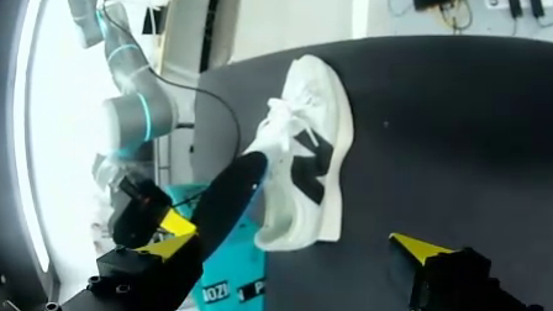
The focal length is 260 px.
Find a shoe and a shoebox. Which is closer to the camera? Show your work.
Shoe: at (306, 133), depth ≈ 34.8 cm
Shoebox: at (228, 289), depth ≈ 52.1 cm
Depths: 34.8 < 52.1
Closer: shoe
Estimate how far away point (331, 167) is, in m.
0.359
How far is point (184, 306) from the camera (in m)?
2.842
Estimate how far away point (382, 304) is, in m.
0.310
